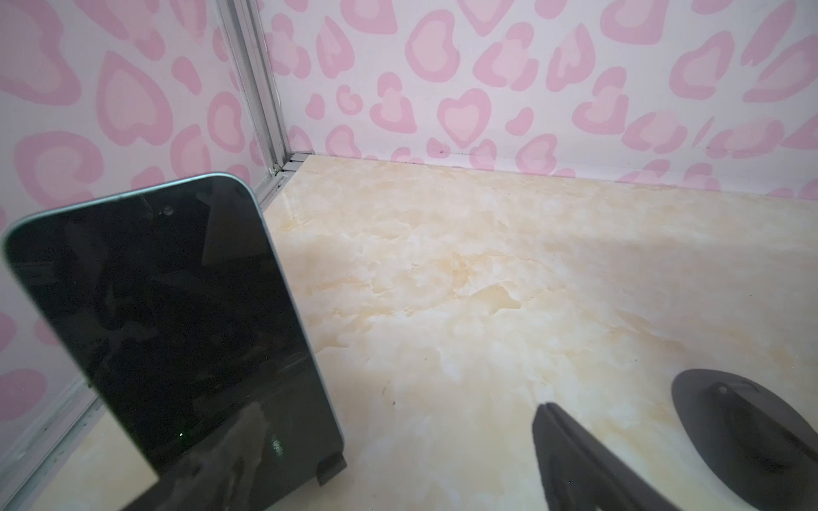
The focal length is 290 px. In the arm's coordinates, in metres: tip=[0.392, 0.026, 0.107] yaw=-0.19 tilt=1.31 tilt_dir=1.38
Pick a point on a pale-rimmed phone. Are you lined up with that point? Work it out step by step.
Pale-rimmed phone: at (177, 318)
Where the gripper would land, going straight down: (392, 495)
Offset right in the picture ≈ -0.082 m
Offset up in the picture ≈ 0.029 m
Picture right, in the arm's axes = (cos(yaw), sin(yaw)) = (cos(-0.19), sin(-0.19)) = (0.982, -0.189)
Picture up, in the arm's axes = (-sin(yaw), cos(yaw)) = (0.189, 0.982)
Move = offset right × picture right + offset up × picture up = -0.082 × (0.982, -0.189) + 0.029 × (0.189, 0.982) = (-0.075, 0.044) m
Goal = tip + move = (0.392, 0.026) + (-0.075, 0.044) = (0.317, 0.070) m
Distance to move = √((-0.075)² + 0.044²) = 0.087 m
Lined up (within 0.02 m)? 0.087 ≥ 0.02, so no
